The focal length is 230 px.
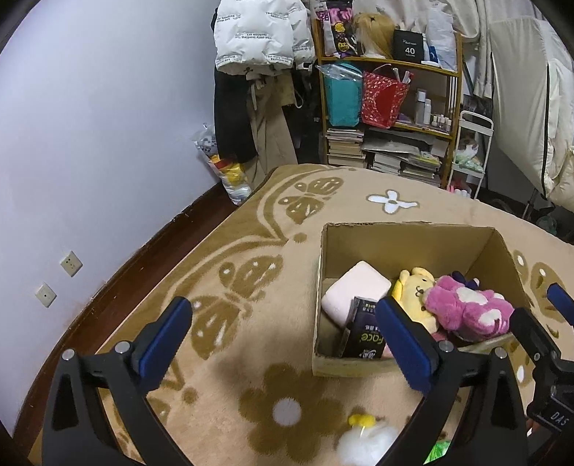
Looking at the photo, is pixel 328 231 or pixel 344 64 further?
pixel 344 64

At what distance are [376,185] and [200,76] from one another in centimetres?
106.4

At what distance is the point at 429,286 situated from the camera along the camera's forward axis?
227 millimetres

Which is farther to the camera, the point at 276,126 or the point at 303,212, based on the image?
the point at 276,126

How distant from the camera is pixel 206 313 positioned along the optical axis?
0.303 metres

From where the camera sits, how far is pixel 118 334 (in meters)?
0.271

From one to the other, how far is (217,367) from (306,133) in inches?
45.68

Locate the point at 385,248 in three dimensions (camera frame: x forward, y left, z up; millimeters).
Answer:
(251, -118, -18)

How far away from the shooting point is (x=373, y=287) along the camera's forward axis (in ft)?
0.770

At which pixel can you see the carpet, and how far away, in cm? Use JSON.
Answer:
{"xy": [232, 324], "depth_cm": 27.8}

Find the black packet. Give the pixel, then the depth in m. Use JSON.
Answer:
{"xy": [366, 333], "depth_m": 0.190}

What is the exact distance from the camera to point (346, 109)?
91.2 cm

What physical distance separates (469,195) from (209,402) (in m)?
1.387

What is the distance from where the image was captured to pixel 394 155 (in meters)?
1.021

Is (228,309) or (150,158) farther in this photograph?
(150,158)

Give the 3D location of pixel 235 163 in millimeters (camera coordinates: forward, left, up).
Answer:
(1106, 263, 357)

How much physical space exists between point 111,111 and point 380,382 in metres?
1.158

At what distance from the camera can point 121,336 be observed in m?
0.269

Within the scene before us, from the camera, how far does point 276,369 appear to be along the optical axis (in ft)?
0.749
